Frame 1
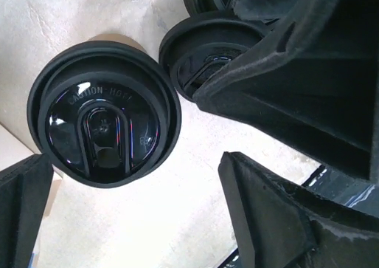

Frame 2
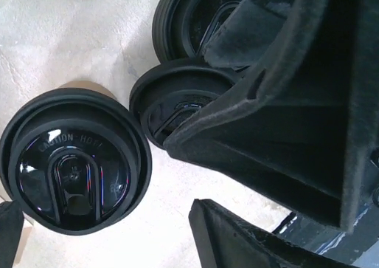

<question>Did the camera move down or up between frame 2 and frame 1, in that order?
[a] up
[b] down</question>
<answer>b</answer>
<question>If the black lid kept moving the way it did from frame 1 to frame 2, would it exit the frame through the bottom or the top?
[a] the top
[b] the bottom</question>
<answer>b</answer>
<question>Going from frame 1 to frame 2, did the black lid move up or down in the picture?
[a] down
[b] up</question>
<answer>a</answer>
